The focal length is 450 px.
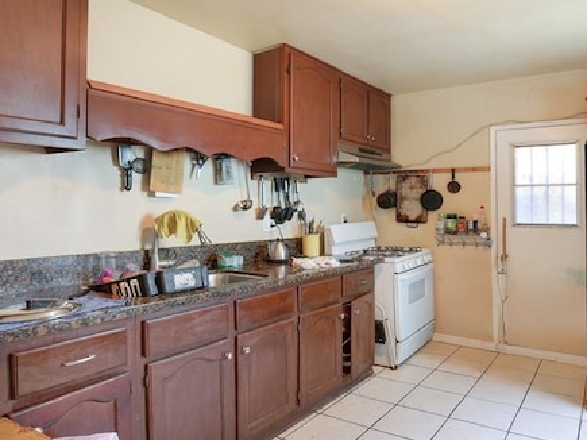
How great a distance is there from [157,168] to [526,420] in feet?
8.24

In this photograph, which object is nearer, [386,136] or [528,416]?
[528,416]

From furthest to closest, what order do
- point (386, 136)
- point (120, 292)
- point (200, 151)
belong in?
point (386, 136), point (200, 151), point (120, 292)

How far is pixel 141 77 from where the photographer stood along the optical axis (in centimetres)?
240

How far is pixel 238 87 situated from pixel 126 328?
1767mm

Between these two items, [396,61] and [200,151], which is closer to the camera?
[200,151]

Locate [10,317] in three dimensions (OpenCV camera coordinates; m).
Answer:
(-0.90, 0.31, 1.52)

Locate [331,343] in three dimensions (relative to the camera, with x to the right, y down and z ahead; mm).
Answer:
(242, 766, 2824)

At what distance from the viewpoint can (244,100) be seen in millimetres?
2997

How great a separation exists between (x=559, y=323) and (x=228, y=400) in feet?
8.88

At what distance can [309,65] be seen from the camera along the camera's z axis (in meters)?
3.05

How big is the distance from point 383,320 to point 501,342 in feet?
3.76

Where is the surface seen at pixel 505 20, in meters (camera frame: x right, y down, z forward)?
(1.21, -1.13, 2.43)

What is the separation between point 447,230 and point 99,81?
294 centimetres

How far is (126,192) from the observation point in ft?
7.79

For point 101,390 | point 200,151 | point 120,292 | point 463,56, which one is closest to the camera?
point 101,390

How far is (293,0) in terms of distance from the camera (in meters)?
2.25

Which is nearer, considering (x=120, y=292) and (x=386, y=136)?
(x=120, y=292)

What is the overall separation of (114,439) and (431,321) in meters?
3.02

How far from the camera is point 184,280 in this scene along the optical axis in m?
2.06

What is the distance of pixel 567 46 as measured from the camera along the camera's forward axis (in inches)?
110

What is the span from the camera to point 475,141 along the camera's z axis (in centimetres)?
374

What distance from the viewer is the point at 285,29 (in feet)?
8.58
